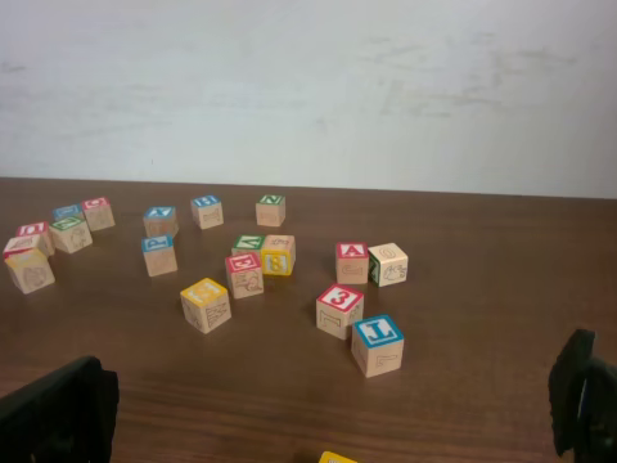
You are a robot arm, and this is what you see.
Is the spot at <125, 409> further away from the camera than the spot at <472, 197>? No.
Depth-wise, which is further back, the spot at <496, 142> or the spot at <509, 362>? The spot at <496, 142>.
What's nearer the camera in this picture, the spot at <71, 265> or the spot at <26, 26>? The spot at <71, 265>.
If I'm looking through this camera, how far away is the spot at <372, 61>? 542 millimetres.
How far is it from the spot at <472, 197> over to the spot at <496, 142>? 83 millimetres.
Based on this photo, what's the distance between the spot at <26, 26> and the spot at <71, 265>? 364 millimetres.
